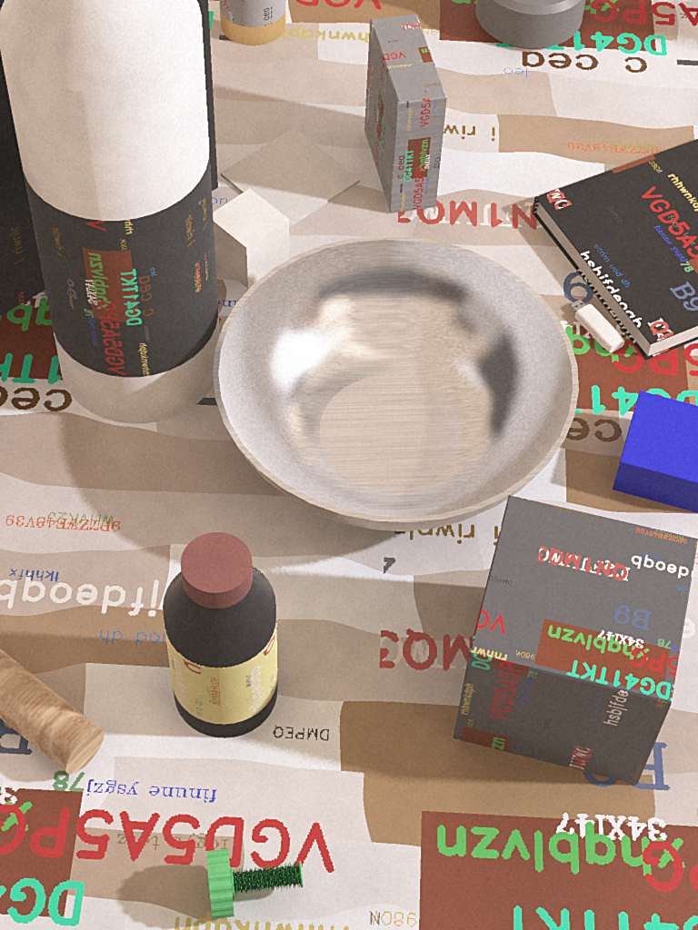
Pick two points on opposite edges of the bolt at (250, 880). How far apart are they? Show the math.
Real span ≈ 4.1 cm
Edges: (209, 885), (302, 876)
Span in pixels = √((302 − 209)² + (885 − 876)²) = 93 px
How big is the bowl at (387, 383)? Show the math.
Real span ≈ 18.3 cm
Edges: (214, 383), (577, 383)
Span in pixels = 577 − 214 = 363 px
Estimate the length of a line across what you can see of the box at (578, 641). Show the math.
Real span ≈ 11.8 cm
Edges: (550, 762), (607, 518)
Span in pixels = √((607 − 550)² + (762 − 518)²) = 251 px
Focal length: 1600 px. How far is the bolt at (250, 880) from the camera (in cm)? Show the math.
Distance = focal length × real span ÷ span in pixels = 1600 × 4.1 ÷ 93 = 70.5 cm
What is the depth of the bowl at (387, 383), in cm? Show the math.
Distance = focal length × real span ÷ span in pixels = 1600 × 18.3 ÷ 363 = 80.7 cm
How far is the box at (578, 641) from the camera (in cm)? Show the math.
Distance = focal length × real span ÷ span in pixels = 1600 × 11.8 ÷ 251 = 75.2 cm
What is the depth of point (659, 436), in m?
0.83
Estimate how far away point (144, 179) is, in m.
0.72
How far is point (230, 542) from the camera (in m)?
0.68
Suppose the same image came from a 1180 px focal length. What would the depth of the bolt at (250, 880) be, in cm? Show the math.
Distance = focal length × real span ÷ span in pixels = 1180 × 4.1 ÷ 93 = 52.0 cm
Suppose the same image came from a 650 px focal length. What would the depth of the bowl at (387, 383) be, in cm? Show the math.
Distance = focal length × real span ÷ span in pixels = 650 × 18.3 ÷ 363 = 32.8 cm
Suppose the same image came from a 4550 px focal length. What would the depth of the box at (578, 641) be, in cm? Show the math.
Distance = focal length × real span ÷ span in pixels = 4550 × 11.8 ÷ 251 = 213.9 cm
